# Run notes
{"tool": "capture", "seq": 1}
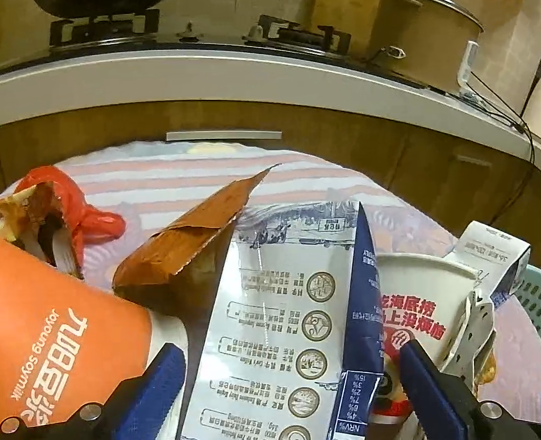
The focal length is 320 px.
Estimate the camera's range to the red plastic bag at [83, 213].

191 mm

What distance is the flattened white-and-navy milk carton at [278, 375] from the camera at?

92 mm

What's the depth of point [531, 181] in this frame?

589 mm

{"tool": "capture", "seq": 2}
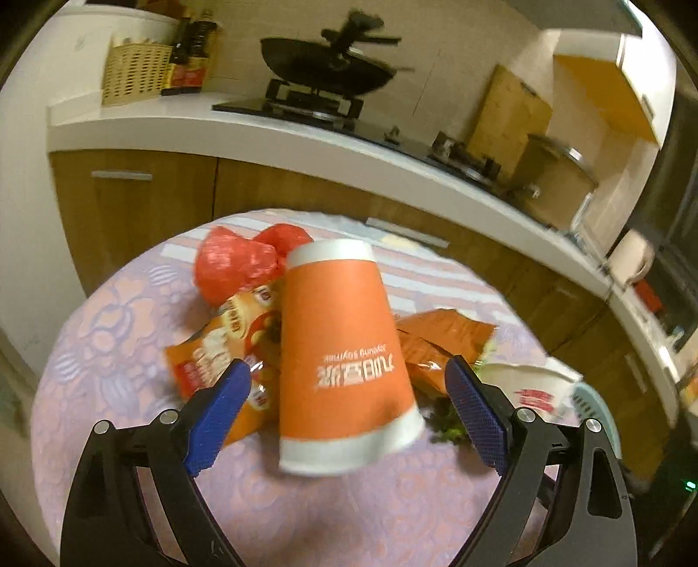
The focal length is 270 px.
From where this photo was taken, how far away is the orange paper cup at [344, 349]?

123 mm

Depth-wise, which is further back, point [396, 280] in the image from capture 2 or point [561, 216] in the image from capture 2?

Point [561, 216] in the image from capture 2

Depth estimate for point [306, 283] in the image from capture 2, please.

132 mm

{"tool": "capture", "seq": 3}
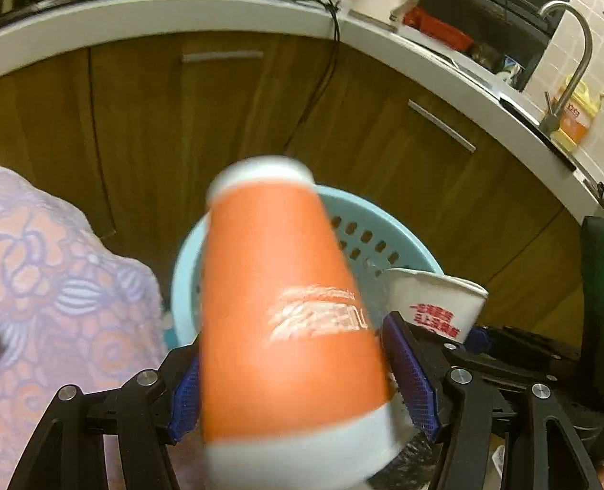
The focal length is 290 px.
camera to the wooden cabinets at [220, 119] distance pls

459 mm

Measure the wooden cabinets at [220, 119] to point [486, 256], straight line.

528 mm

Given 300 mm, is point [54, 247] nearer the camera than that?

Yes

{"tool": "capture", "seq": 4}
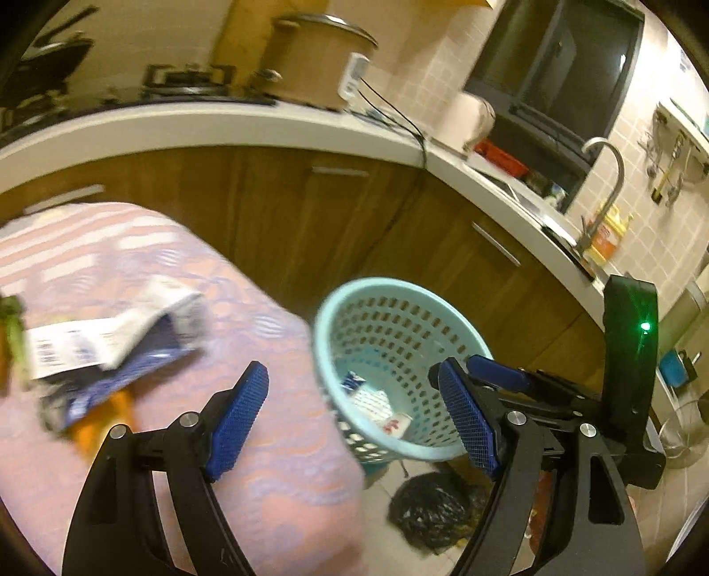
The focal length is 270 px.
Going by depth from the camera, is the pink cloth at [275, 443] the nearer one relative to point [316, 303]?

Yes

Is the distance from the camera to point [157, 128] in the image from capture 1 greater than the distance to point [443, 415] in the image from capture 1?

Yes

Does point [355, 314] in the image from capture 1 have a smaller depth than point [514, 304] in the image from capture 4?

Yes

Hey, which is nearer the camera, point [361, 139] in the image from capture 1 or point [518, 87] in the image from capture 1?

Point [361, 139] in the image from capture 1

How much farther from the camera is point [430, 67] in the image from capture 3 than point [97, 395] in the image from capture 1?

298 mm

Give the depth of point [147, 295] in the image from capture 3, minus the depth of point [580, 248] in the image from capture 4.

-478 mm

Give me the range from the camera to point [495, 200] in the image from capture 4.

499 mm

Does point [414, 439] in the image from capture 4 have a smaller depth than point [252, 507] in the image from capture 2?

No

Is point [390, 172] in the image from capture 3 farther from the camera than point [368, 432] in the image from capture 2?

Yes

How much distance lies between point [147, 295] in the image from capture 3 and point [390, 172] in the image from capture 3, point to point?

488 mm

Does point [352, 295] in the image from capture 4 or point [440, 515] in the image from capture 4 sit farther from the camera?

Point [440, 515] in the image from capture 4

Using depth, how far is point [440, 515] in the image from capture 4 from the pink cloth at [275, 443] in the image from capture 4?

774 mm

